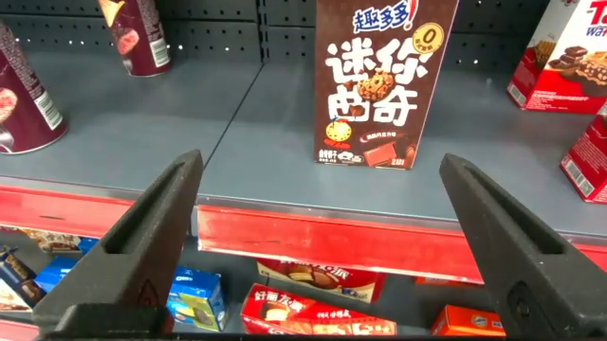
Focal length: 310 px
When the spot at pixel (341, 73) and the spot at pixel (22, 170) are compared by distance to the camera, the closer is the spot at pixel (341, 73).
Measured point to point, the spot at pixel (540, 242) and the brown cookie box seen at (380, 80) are 16 centimeters apart.
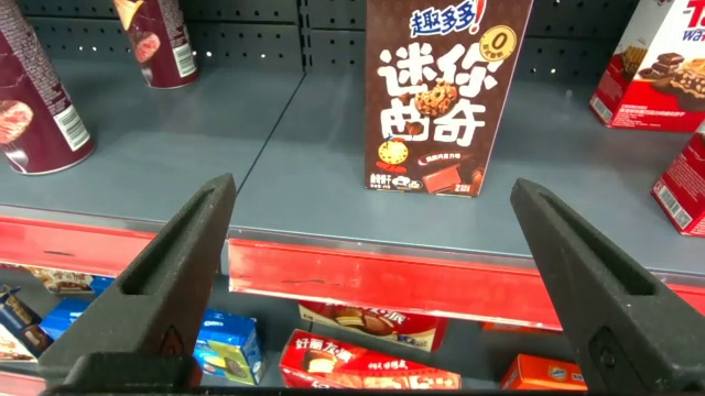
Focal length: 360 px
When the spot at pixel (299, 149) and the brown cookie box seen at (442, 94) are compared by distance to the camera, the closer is the brown cookie box seen at (442, 94).
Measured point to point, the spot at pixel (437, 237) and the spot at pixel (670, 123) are 26 centimeters apart.
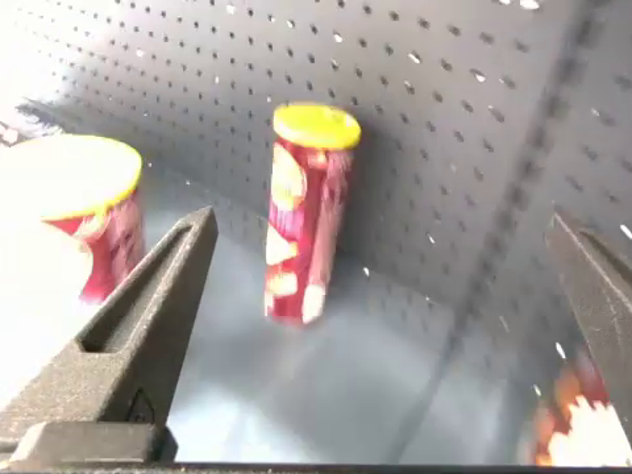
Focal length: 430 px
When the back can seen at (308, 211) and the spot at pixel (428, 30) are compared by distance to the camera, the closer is the spot at pixel (428, 30).
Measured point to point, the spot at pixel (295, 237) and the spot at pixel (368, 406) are 16 centimeters apart.
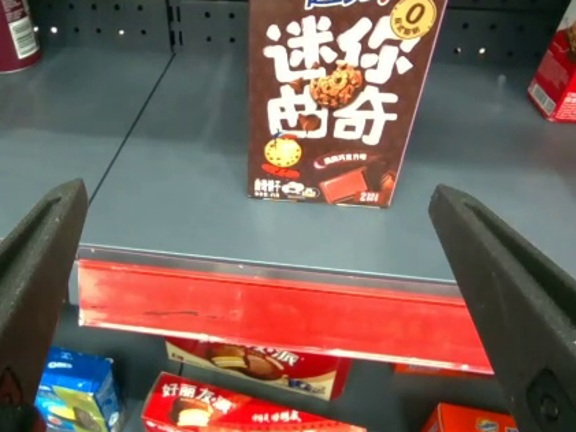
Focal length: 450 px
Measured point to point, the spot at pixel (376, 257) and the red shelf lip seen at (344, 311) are 3 centimeters apart.
